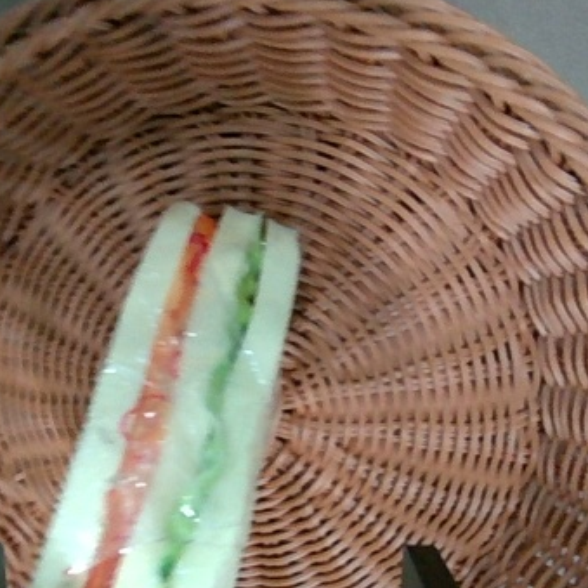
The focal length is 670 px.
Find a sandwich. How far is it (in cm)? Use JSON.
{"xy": [174, 472], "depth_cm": 17.7}
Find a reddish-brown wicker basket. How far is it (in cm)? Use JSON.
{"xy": [517, 347], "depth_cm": 23.3}
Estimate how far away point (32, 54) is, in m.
0.201
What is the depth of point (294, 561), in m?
0.266
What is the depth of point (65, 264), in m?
0.257
